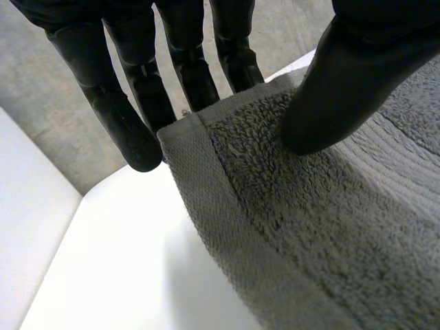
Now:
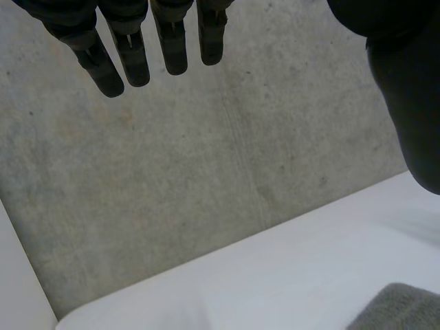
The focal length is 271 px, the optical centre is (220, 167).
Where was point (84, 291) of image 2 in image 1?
[102, 162]
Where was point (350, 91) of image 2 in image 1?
out of view
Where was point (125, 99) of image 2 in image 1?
out of view
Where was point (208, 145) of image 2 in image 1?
out of view
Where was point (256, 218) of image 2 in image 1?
[293, 39]
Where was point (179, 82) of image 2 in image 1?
out of view
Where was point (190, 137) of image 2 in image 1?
out of view
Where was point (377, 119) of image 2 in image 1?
out of view
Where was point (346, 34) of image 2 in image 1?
out of view
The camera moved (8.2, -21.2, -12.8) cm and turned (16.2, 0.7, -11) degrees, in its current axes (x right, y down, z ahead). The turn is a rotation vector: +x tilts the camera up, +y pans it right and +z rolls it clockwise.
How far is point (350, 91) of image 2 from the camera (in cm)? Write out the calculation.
Same point in image 1: out of view, so can't triangulate
Estimated depth ≈ 78.1 cm
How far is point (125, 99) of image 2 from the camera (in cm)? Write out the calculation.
Same point in image 1: out of view, so can't triangulate
Estimated depth ≈ 64.1 cm
